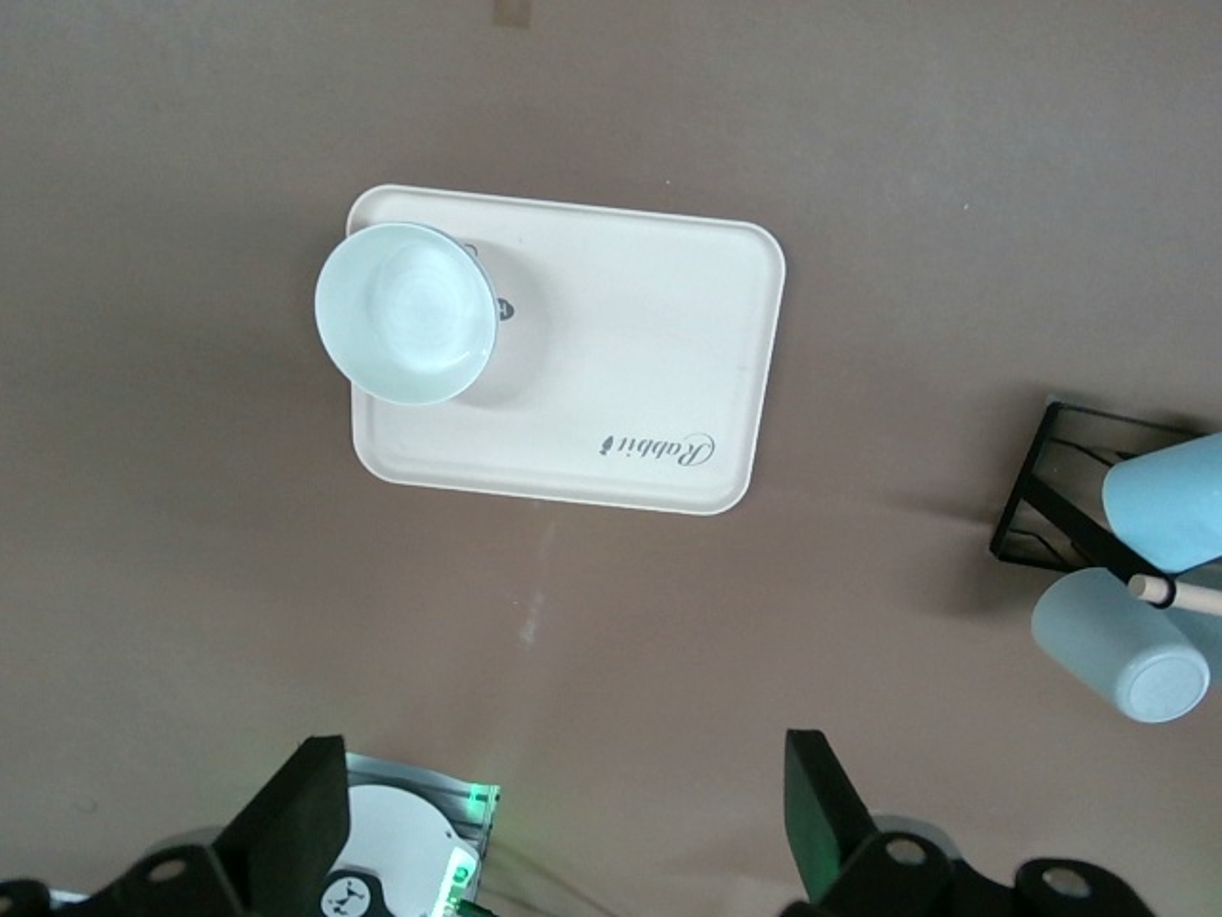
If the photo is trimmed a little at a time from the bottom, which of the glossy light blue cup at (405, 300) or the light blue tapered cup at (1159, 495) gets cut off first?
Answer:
The light blue tapered cup.
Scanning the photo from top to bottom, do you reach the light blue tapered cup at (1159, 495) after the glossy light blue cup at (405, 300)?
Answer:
Yes.
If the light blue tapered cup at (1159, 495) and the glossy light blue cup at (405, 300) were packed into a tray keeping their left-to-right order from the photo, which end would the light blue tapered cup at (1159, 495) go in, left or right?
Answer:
Right.
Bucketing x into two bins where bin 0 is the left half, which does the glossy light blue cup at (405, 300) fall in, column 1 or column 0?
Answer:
Column 0.
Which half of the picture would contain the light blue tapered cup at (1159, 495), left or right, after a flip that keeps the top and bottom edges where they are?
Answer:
Left.
